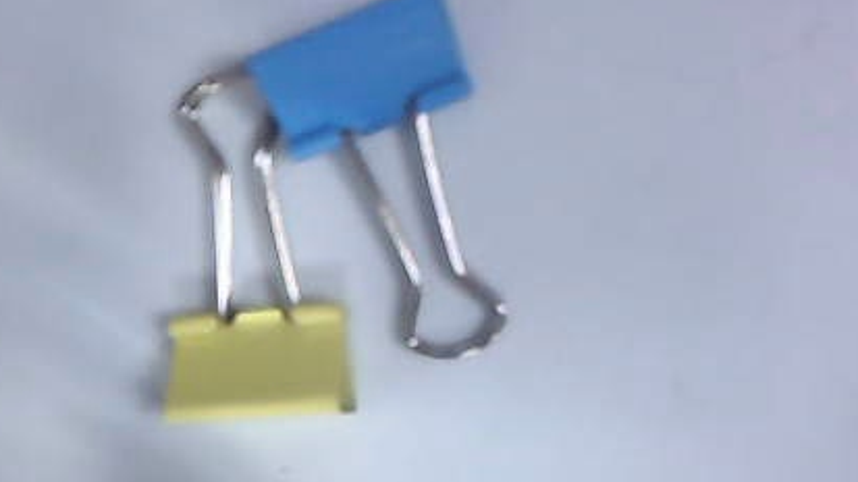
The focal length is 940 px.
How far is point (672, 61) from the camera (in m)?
0.118
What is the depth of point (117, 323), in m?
0.141
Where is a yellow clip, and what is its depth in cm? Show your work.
Pixel: (262, 364)
Edge pixels: (170, 367), (346, 356)
Size in pixels = √((346 - 170)² + (367 - 356)²) = 176 px
Real size ≈ 2.5 cm
Depth = focal length × real size / size in pixels = 940 × 2.5 / 176 = 13.4 cm
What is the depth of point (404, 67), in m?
0.120
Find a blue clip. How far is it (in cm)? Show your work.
Pixel: (377, 65)
Edge pixels: (273, 113), (454, 35)
Size in pixels = √((454 - 273)² + (113 - 35)²) = 197 px
Real size ≈ 2.5 cm
Depth = focal length × real size / size in pixels = 940 × 2.5 / 197 = 11.9 cm
